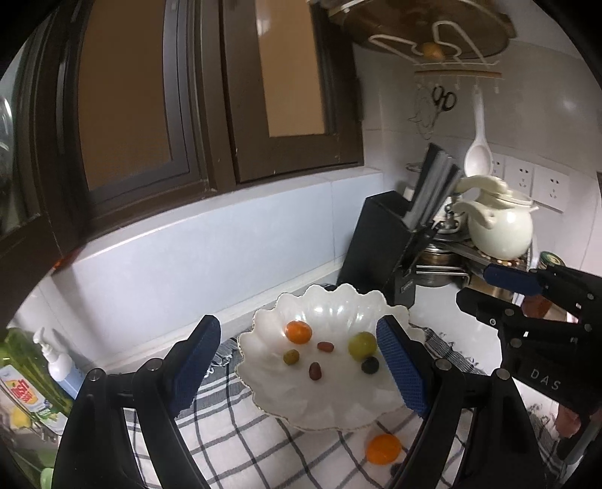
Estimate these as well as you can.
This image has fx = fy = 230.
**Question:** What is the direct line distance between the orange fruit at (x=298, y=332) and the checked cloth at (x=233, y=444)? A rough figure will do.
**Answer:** about 22 centimeters

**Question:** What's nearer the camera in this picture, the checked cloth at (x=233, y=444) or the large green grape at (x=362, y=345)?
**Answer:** the checked cloth

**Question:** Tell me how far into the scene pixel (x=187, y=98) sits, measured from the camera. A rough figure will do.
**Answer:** about 36 centimeters

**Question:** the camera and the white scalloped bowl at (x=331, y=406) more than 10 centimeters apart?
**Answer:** yep

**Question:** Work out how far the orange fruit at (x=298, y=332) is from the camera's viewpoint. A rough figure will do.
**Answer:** about 38 centimeters

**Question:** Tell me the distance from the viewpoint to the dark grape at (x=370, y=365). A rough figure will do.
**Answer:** about 32 centimeters

